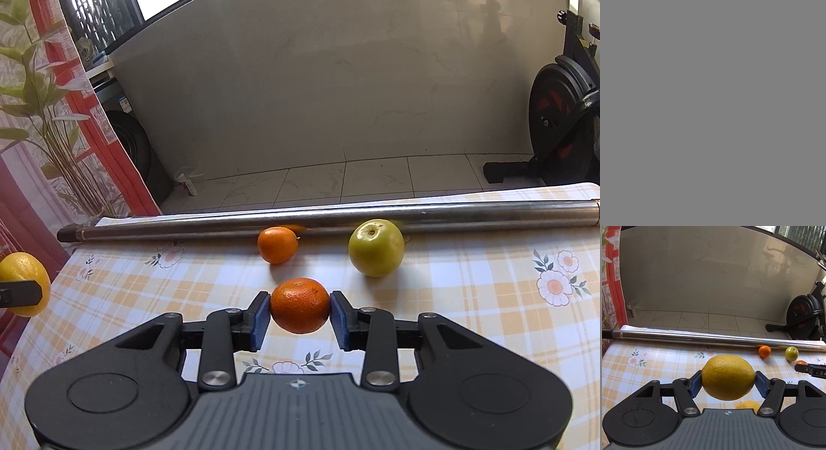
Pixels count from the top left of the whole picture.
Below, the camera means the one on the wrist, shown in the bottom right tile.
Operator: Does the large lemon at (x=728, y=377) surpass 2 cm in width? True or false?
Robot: True
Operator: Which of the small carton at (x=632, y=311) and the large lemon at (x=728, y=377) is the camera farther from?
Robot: The small carton
